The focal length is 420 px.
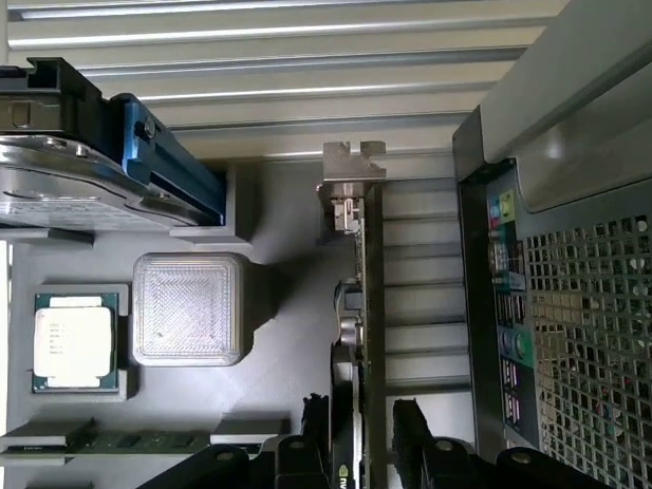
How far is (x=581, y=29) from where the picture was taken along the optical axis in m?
0.120

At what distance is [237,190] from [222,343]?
4.80 inches

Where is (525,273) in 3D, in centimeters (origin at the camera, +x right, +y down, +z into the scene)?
(9.3, 1.3, 19.2)

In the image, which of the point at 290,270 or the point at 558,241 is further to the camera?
the point at 290,270

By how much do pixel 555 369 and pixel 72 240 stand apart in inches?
9.74

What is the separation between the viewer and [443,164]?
0.252 m

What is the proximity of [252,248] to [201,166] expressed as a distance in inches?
2.95

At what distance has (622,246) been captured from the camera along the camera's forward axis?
4.97 inches

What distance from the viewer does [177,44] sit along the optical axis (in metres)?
0.261

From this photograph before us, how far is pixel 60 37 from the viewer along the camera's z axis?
0.263 metres

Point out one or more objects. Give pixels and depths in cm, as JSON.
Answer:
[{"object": "thin green gpu card", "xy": [357, 301], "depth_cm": 16.8}, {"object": "grey plastic tray", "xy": [278, 359], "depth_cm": 23.9}, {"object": "metal computer case", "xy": [582, 334], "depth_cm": 15.1}]

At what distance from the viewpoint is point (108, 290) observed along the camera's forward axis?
0.232 meters

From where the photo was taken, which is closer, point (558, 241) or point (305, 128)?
point (558, 241)

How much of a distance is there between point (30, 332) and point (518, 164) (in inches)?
10.90

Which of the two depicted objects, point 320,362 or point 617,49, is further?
point 320,362

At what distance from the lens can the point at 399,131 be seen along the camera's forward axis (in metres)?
0.256

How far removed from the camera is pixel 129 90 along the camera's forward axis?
0.853ft

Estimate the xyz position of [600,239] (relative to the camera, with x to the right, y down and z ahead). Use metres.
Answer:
(0.091, -0.002, 0.137)
